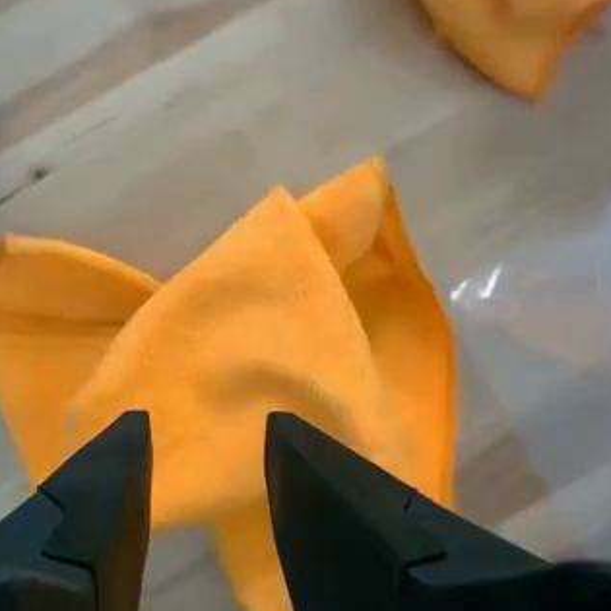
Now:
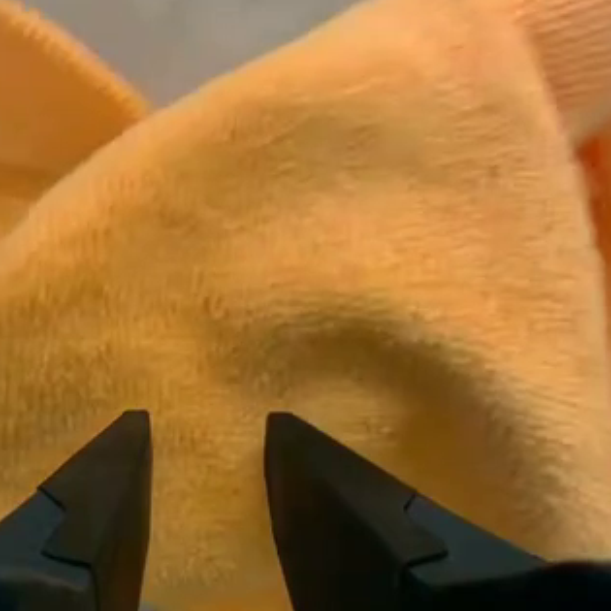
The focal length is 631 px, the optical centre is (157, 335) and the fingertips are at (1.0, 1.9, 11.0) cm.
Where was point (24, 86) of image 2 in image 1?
[100, 292]
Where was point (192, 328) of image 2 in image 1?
[190, 389]
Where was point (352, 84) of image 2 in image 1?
[238, 262]
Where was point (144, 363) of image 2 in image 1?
[172, 410]
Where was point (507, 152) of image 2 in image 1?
[310, 284]
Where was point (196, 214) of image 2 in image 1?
[183, 333]
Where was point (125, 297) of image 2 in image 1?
[158, 378]
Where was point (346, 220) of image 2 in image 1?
[246, 327]
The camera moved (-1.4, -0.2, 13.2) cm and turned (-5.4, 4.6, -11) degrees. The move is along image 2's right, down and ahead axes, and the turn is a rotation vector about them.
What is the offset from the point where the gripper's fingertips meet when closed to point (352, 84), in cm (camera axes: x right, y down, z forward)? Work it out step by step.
Same point in image 1: (238, 262)
Lens distortion: small
Corrected for the turn = (238, 262) rotated by (5.4, -4.6, 11) degrees = (206, 214)
Disparity in x = 206 - 352 = -146 px
Pixels from centre = 206 - 157 = 49 px
Depth = (focal length * move right - pixels from centre * move ahead) / disparity = (631 * (-1.4) - 49 * 13.2) / (-146) = (-883.4 - 646.8) / (-146) = -1530.2 / (-146) = 10.5 cm
Right of the camera = (x - centre x) * depth / focal length = (352 - 157) * 10.5 / 631 = 3.2 cm
Down from the camera = (y - centre y) * depth / focal length = (84 - 335) * 10.5 / 631 = -4.2 cm
From the fingertips = (right, down, depth) - fingertips = (3.2, -4.2, 10.5) - (1.0, 1.9, 11.0) = (2.2, -6.1, -0.5) cm
Would the fingertips close on that exact spot? no
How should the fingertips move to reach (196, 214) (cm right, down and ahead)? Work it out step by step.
Same point in image 1: (183, 333)
Lens distortion: small
Corrected for the turn = (183, 333) rotated by (5.4, -4.6, 11) degrees = (138, 274)
Disparity in y = 274 - 214 = 60 px
Pixels from centre = 274 - 335 = -61 px
Depth = (focal length * move down - pixels from centre * move ahead) / disparity = (631 * (-0.2) - (-61) * 13.2) / 60 = (-126.2 - (-805.2)) / 60 = 679 / 60 = 11.3 cm
Right of the camera = (x - centre x) * depth / focal length = (196 - 157) * 11.3 / 631 = 0.7 cm
Down from the camera = (y - centre y) * depth / focal length = (214 - 335) * 11.3 / 631 = -2.2 cm
From the fingertips = (right, down, depth) - fingertips = (0.7, -2.2, 11.3) - (1.0, 1.9, 11.0) = (-0.3, -4.1, 0.3) cm
Would the fingertips close on that exact spot? no
